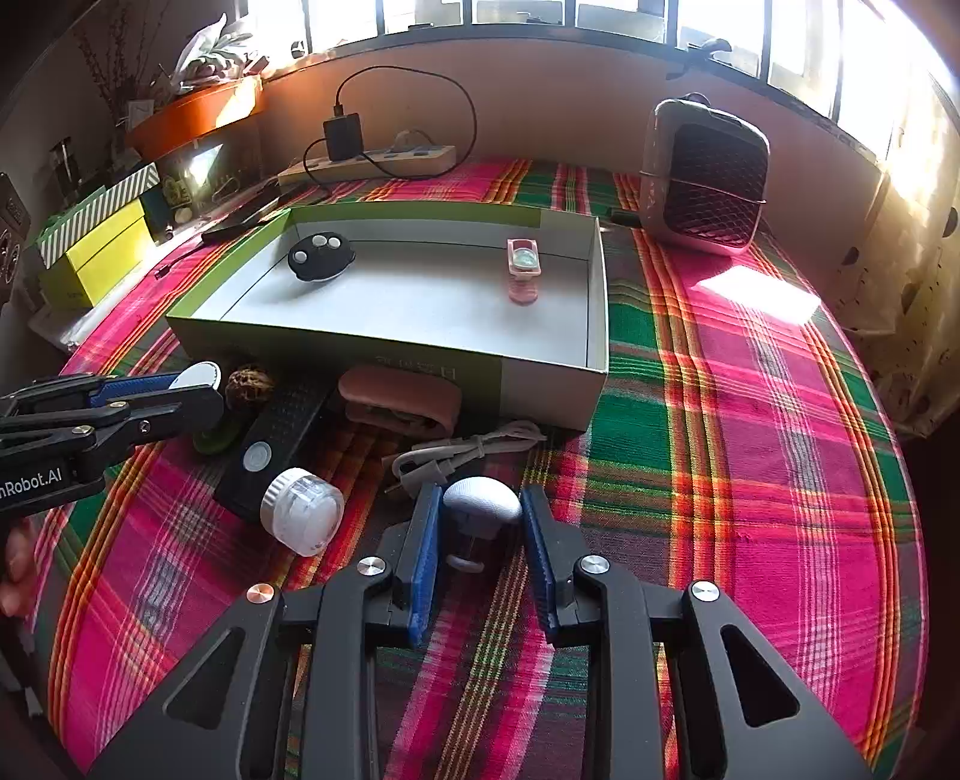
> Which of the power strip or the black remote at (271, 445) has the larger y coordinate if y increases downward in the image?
the black remote
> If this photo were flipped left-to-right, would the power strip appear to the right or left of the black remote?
left
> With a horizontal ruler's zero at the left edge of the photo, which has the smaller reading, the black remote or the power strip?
the black remote
